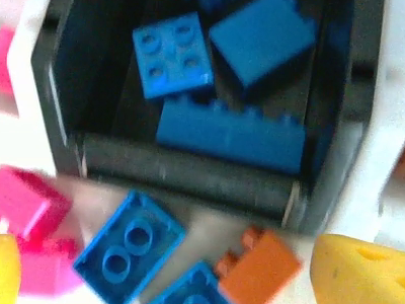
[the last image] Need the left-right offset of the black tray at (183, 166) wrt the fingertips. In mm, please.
8 mm right

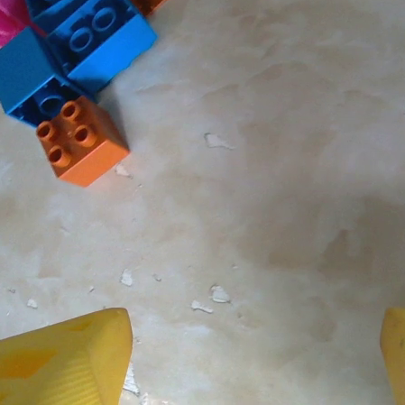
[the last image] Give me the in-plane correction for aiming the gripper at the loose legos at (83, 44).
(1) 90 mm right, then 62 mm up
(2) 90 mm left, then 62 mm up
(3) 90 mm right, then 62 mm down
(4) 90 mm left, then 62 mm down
2

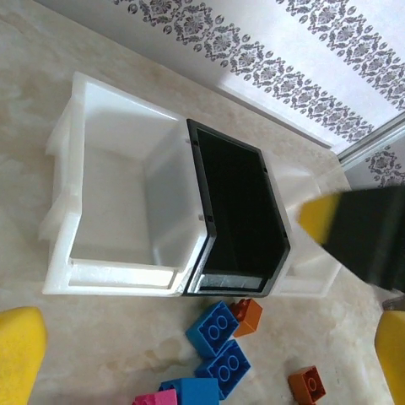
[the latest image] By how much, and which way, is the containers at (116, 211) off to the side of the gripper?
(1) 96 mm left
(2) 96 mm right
1

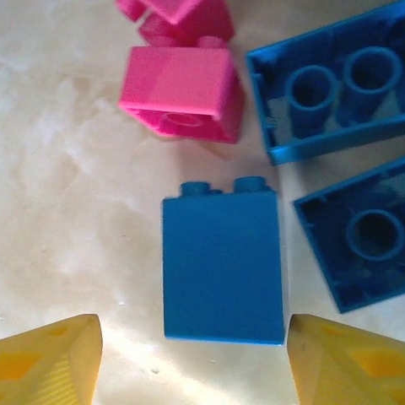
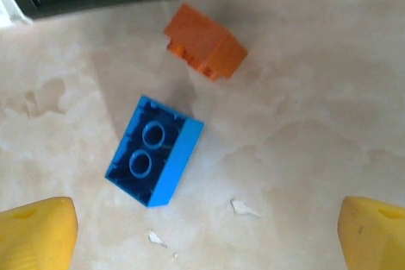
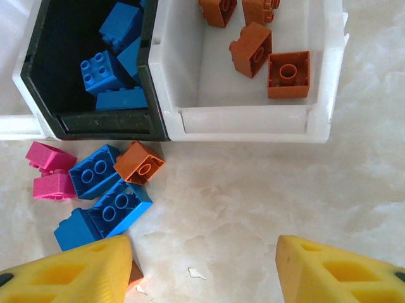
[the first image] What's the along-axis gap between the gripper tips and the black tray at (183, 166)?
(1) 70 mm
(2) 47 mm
1

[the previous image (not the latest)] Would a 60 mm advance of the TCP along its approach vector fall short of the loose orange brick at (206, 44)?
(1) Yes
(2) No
1

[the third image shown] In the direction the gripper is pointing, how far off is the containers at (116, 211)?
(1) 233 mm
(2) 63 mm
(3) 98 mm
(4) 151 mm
1

